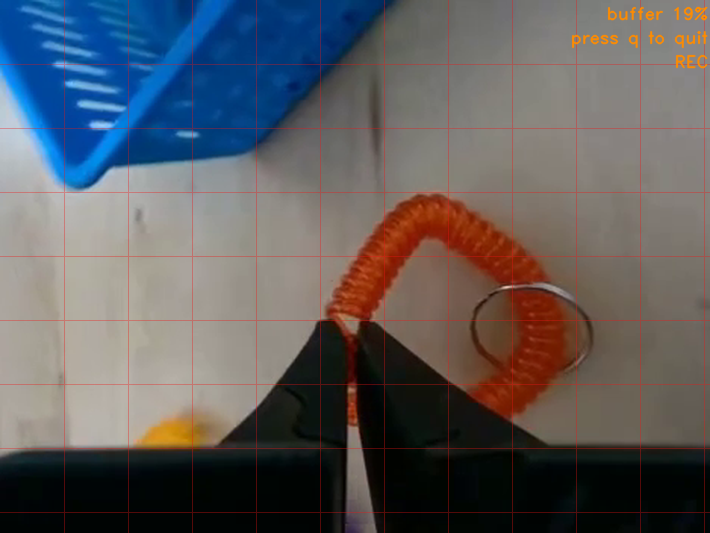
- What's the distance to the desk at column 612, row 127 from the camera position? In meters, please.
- 0.109 m
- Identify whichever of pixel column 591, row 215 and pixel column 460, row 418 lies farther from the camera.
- pixel column 591, row 215
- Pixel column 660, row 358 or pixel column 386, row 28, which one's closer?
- pixel column 660, row 358
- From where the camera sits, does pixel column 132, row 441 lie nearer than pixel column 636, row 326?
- no
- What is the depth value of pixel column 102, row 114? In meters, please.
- 0.113 m
